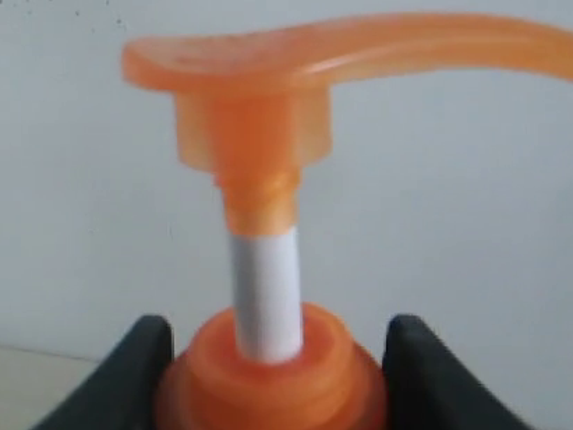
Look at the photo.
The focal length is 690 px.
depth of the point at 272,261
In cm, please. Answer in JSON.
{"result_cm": 8.8}
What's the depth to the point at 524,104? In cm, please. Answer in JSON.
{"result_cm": 36.0}
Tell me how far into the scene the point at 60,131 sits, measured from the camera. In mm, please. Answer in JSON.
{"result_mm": 469}
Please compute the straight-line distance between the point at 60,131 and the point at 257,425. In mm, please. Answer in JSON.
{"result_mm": 418}
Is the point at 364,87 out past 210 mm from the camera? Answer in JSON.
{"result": true}
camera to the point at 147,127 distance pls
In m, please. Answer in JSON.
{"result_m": 0.445}
